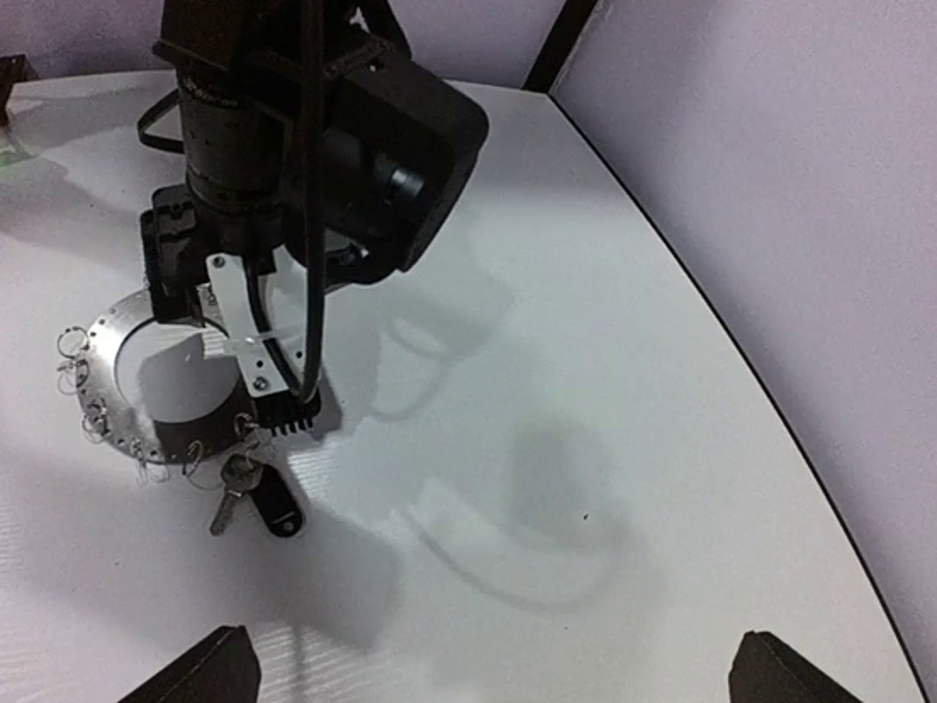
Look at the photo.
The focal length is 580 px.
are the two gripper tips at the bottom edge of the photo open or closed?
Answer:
they're wide open.
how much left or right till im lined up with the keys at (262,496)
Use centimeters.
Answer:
left 13.8
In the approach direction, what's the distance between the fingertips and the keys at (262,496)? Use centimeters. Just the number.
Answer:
19.2
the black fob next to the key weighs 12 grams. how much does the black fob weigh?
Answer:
it weighs 12 grams.
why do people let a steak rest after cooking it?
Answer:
resting helps the meat hold on to its juices when you cut it.
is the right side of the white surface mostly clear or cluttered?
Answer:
mostly clear
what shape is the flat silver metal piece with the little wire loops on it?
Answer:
it's a round ring with a big hole in the middle.
